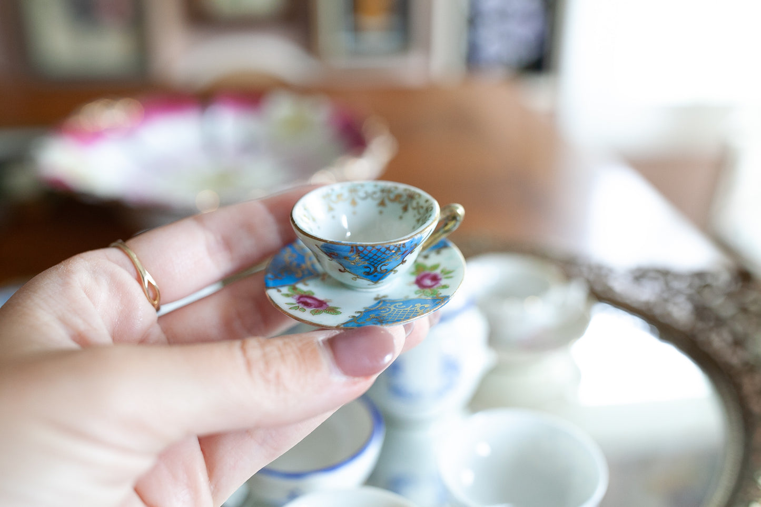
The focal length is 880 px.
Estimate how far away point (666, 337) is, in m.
0.274
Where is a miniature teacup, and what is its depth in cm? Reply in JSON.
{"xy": [369, 229], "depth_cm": 22.4}
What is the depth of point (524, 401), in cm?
25.4
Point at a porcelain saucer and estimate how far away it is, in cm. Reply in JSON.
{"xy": [362, 306], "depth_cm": 20.0}
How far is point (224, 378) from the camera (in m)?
0.172
